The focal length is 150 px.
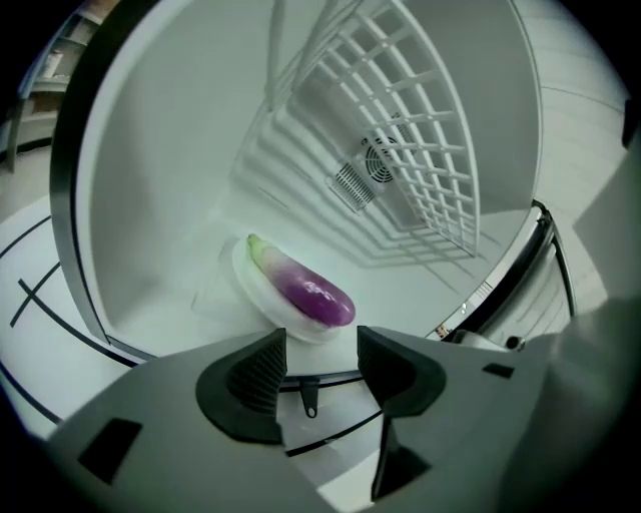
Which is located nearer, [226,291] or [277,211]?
[226,291]

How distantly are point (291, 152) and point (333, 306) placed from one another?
0.22m

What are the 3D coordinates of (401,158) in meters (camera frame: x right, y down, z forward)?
(0.148, -0.181, 0.237)

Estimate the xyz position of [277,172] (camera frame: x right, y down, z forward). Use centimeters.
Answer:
(-6.7, -12.6, 21.0)

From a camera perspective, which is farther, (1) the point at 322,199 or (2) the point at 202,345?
(1) the point at 322,199

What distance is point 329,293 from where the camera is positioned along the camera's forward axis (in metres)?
0.17

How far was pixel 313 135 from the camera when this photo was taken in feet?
0.63

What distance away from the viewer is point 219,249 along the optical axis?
0.584ft

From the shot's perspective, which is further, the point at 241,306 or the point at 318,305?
the point at 318,305

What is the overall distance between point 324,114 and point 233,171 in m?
0.16

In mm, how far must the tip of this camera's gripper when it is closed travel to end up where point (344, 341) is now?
137

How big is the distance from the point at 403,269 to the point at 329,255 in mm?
167

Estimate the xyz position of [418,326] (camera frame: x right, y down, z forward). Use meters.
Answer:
(0.178, 0.132, 0.239)

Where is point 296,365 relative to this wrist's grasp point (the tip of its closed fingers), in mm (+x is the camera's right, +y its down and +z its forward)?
(-34, 62, 27)

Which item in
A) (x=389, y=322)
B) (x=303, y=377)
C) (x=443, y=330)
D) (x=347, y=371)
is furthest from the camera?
(x=389, y=322)

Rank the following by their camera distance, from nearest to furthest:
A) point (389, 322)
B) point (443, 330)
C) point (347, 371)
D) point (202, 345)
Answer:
1. point (202, 345)
2. point (347, 371)
3. point (443, 330)
4. point (389, 322)

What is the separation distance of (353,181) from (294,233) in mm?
141

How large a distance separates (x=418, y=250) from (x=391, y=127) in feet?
0.82

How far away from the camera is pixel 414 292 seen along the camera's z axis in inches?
10.76

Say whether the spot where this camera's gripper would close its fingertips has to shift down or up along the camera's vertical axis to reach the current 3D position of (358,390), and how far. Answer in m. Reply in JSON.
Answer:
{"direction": "down", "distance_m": 0.192}

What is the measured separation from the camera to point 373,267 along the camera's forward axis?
1.211 ft

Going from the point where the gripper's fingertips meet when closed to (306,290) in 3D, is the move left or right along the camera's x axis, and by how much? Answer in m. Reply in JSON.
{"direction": "left", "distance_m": 0.025}

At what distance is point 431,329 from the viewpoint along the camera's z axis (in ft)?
0.72

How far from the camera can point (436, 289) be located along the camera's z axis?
0.798 ft

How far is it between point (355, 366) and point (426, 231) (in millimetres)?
307

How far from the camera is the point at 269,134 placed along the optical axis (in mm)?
175

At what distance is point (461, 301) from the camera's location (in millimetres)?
202
